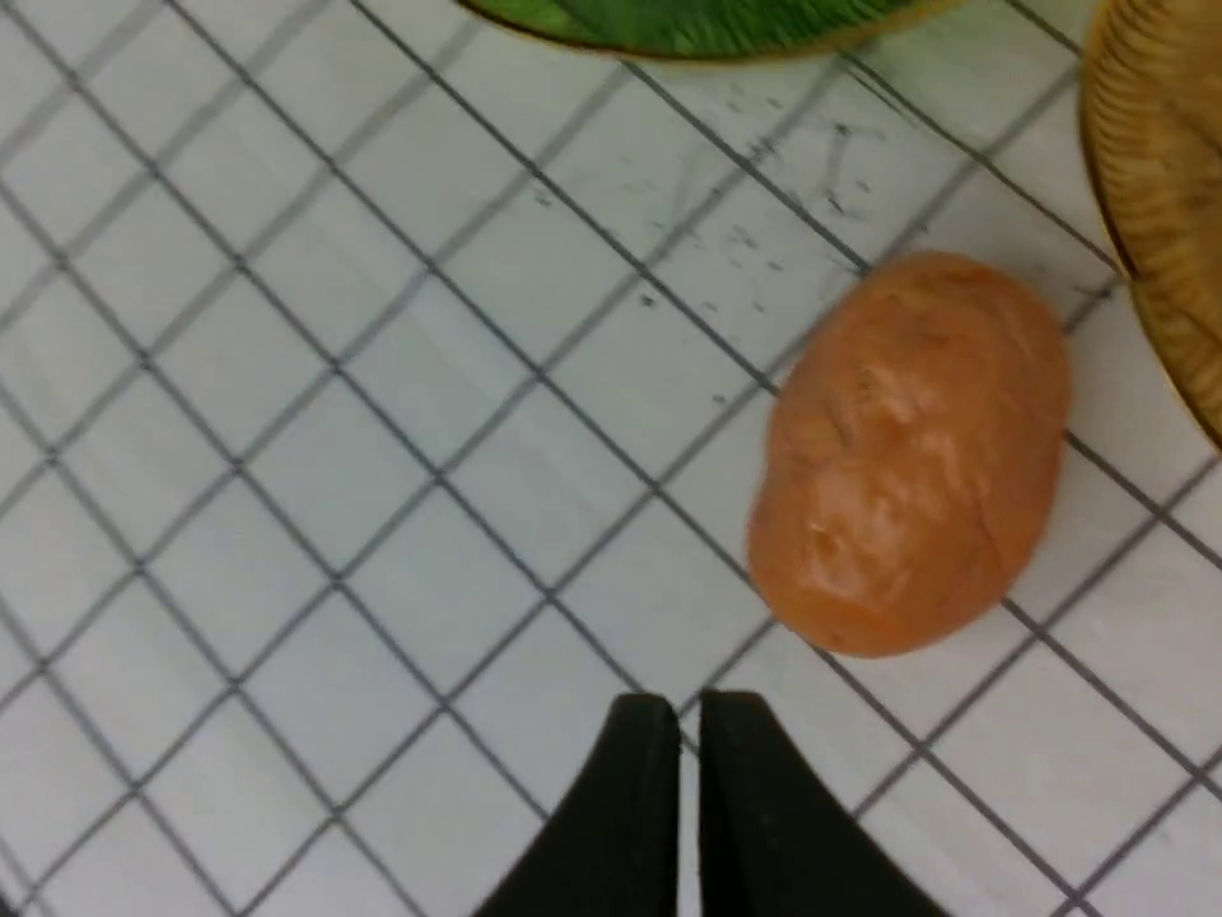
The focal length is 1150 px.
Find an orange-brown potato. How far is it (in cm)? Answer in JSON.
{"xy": [913, 454], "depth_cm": 23.6}
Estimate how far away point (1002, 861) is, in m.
0.273
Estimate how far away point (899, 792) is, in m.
0.280
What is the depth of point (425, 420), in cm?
32.5
